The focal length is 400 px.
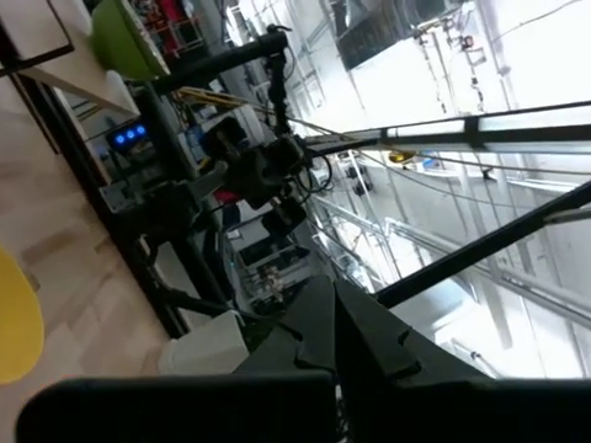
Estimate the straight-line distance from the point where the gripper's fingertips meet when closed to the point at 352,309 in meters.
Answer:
0.025

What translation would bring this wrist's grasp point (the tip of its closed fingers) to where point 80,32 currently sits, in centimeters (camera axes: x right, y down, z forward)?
(-32.8, -29.8, 47.8)

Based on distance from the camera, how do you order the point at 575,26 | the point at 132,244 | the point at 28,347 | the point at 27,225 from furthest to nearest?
the point at 575,26
the point at 132,244
the point at 27,225
the point at 28,347

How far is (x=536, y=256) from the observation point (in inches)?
132.93

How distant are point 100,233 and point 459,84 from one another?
315.8 cm

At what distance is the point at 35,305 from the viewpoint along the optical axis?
35.0cm

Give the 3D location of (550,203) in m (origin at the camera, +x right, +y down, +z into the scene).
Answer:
(0.492, -0.034, 0.757)

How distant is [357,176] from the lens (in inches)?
206.50

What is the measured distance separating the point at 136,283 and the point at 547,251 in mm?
3414

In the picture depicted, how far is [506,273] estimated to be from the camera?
3.732 meters

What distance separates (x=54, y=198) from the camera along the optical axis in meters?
0.667

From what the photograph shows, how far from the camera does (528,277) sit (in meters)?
3.552

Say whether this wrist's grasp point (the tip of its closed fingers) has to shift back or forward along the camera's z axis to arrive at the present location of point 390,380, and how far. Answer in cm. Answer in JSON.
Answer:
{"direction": "back", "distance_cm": 5.0}

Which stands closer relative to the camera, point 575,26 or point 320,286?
point 320,286

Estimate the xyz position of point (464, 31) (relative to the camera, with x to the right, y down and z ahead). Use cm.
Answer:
(128.7, -144.6, 300.6)

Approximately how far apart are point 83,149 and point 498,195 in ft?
11.142

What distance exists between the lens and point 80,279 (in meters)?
0.620

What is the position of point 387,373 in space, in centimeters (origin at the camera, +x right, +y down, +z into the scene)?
(1.4, 2.3, 6.1)

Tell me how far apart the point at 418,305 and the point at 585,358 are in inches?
58.84

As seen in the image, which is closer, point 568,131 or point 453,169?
point 568,131

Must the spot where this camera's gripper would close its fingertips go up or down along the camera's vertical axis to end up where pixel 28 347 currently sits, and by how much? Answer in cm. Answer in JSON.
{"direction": "down", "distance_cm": 8.4}

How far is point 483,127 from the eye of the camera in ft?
9.697

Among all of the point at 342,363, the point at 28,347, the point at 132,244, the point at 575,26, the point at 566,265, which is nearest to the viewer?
the point at 342,363

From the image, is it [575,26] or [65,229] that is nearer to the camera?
[65,229]

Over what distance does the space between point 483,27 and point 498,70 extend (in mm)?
322

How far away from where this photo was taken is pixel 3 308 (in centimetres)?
34.1

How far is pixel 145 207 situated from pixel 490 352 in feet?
14.845
